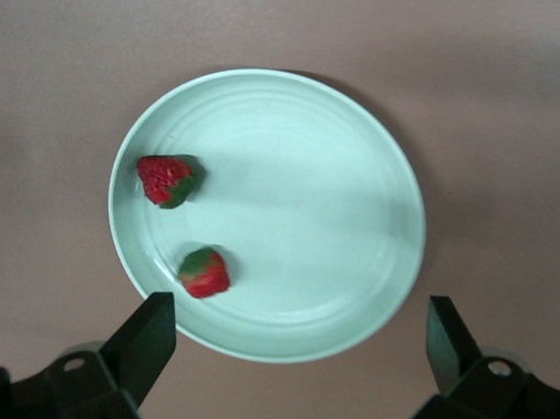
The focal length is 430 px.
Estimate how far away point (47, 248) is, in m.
0.314
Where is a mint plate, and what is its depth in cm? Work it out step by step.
Location: (336, 321)
Endpoints: (151, 106), (383, 324)
Span in pixels = sqrt((383 - 151)**2 + (324 - 106)**2) = 318 px
True span ~ 19.7 cm
Distance from the camera = focal length * true span / span in pixels = 430 * 19.7 / 318 = 26.6 cm
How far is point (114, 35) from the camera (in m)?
0.264
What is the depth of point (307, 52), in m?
0.257
